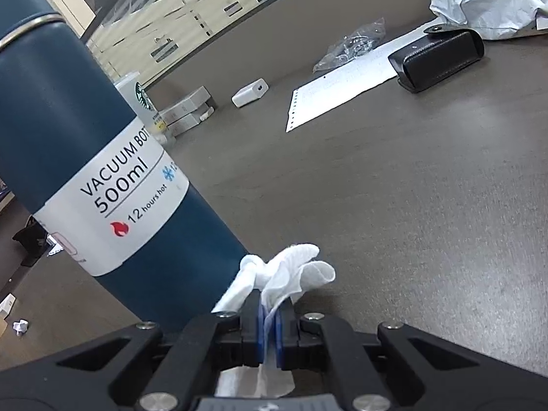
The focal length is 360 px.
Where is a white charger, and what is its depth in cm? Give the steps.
Location: (250, 94)
Edges: (233, 103), (267, 84)
Apparent size = sqrt((267 - 233)^2 + (103 - 84)^2) = 39 px
Physical size ≈ 6.3 cm
Distance = focal length * physical size / apparent size = 360 * 6.3 / 39 = 58.2 cm
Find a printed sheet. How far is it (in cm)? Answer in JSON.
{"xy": [340, 91], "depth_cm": 36.8}
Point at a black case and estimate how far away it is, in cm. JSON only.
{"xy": [438, 60], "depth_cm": 24.8}
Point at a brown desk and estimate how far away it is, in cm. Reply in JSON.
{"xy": [457, 204], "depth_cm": 15.9}
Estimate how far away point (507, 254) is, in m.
0.122
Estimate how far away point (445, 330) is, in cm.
11.8
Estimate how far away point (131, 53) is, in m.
0.712
